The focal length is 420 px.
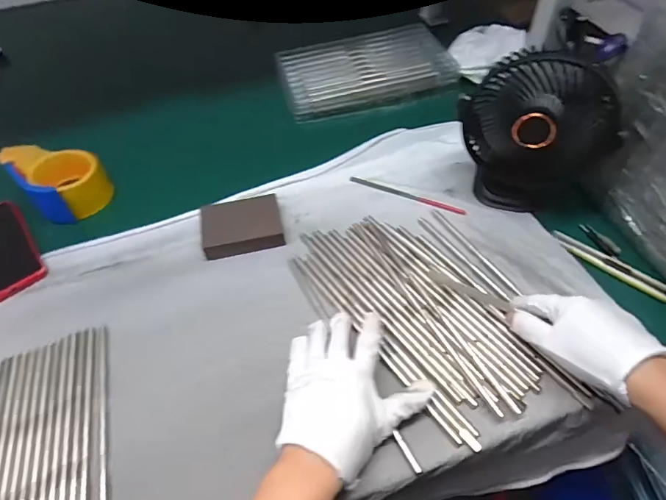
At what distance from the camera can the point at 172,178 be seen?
42.10 inches

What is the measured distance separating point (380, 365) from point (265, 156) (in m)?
0.840

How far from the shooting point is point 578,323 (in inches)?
13.77

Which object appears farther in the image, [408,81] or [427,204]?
[408,81]

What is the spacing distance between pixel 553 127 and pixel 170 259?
0.449 meters

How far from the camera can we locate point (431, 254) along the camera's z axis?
48.2cm

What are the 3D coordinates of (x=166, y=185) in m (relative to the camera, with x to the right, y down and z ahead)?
(-0.421, -0.163, 1.056)

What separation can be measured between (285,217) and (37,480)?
35.2 cm

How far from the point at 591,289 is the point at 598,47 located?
36.4 centimetres

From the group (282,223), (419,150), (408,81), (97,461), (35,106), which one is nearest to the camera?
(97,461)

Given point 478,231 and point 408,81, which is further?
point 408,81

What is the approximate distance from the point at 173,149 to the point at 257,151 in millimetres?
213

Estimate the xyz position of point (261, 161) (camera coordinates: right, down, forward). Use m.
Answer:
(-0.193, -0.239, 1.127)

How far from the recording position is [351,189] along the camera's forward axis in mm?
559

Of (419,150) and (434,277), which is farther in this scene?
(419,150)

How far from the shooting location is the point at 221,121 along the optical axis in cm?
109.9

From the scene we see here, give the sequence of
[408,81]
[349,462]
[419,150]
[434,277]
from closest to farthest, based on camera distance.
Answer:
[349,462] → [434,277] → [419,150] → [408,81]

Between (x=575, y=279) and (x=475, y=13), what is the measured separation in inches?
30.43

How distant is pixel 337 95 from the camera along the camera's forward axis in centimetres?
65.8

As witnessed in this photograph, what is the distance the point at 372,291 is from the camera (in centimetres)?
45.7

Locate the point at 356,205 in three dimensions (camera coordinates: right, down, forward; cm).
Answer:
(3.1, -5.8, 54.2)

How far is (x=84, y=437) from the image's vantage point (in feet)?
1.249

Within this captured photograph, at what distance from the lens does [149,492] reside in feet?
1.182
